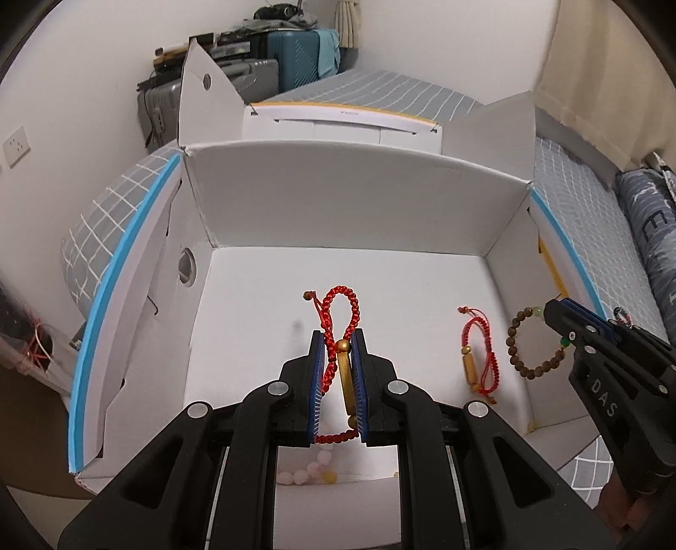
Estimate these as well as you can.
Prompt: Under 10cm from the camera, the open white cardboard box at pixel (359,203)?
Response: no

Prompt: What's the range from the camera to the spot at (306,147) (cm)?
Response: 17.9cm

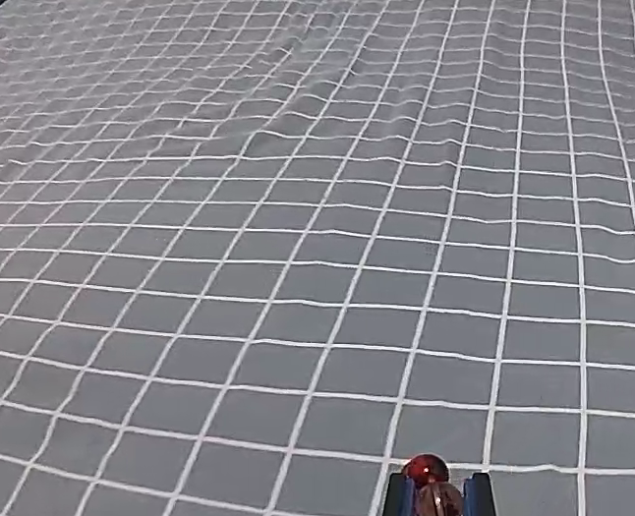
Prompt: Under 70cm from the camera, the spot at (557,338)?
Response: yes

Prompt: What's the range from the camera to the spot at (208,487) (cm)?
Response: 28.8cm

